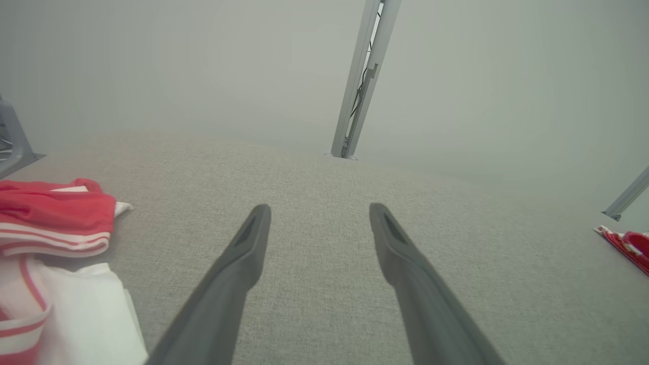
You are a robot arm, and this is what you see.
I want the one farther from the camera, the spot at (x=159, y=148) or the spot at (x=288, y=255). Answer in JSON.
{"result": "spot at (x=159, y=148)"}
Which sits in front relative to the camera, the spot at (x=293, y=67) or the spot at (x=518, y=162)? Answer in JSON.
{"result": "spot at (x=293, y=67)"}
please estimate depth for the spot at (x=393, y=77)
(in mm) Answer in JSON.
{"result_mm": 644}
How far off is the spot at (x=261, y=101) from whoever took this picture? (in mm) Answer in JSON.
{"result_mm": 666}
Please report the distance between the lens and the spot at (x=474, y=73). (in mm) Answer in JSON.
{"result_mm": 631}
